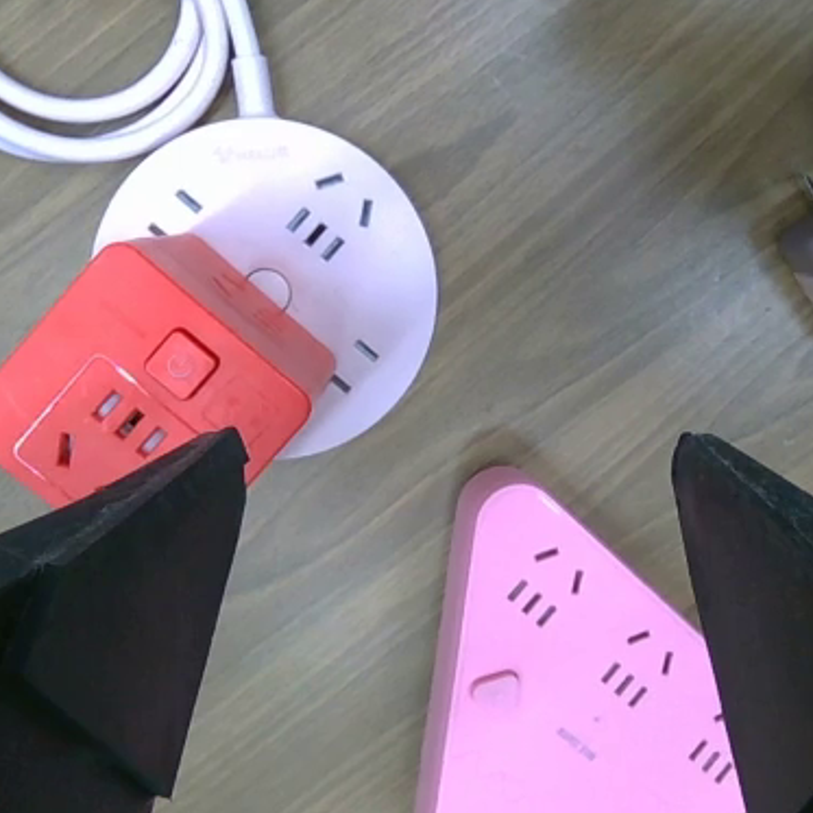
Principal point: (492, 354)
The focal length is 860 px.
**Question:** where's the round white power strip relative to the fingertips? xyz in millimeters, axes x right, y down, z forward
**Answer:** (-49, -57, 95)

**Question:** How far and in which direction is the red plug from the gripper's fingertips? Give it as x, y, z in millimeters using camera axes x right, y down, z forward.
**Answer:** (-68, -17, 39)

